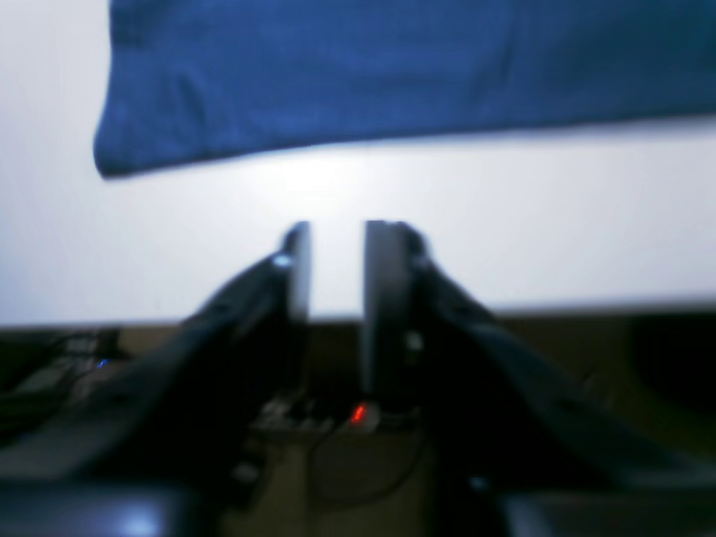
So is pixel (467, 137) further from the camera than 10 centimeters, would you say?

Yes

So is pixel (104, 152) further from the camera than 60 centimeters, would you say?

No

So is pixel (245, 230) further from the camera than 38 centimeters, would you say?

No

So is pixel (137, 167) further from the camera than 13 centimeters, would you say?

Yes

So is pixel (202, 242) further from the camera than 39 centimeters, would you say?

No

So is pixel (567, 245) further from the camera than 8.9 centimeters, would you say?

Yes

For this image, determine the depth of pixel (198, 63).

Approx. 24.5 centimeters

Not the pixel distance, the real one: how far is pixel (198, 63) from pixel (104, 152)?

Approx. 7.8 centimeters

